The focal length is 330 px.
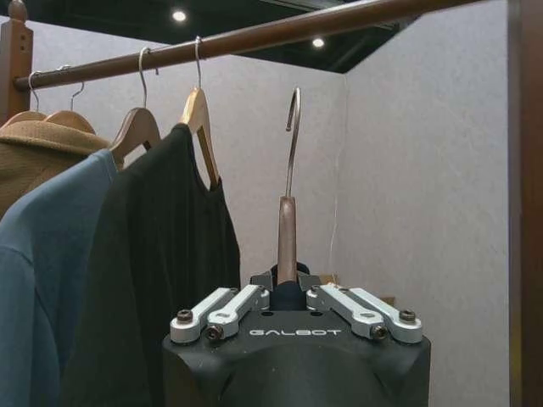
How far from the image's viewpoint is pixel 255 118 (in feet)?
5.456

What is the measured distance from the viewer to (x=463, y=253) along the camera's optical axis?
3.371 feet

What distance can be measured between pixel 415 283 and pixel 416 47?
0.870m

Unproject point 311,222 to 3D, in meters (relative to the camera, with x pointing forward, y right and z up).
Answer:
(1.584, 0.212, -0.082)

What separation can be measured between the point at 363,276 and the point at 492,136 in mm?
685

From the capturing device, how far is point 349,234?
1408 millimetres

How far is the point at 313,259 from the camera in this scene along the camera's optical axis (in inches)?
62.60

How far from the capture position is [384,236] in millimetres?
1304

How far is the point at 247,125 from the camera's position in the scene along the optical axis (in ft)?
5.489

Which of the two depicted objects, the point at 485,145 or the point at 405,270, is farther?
the point at 405,270

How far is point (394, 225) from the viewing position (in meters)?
1.264

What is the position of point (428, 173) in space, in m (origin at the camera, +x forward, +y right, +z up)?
(1.154, 0.562, 0.112)

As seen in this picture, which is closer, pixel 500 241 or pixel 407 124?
pixel 500 241

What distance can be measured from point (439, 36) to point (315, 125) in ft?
2.113

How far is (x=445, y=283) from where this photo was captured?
1076 mm

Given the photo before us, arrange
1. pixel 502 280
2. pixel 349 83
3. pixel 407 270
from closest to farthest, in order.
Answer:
pixel 502 280 < pixel 407 270 < pixel 349 83

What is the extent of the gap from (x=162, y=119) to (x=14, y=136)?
1296mm

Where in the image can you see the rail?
(254, 36)
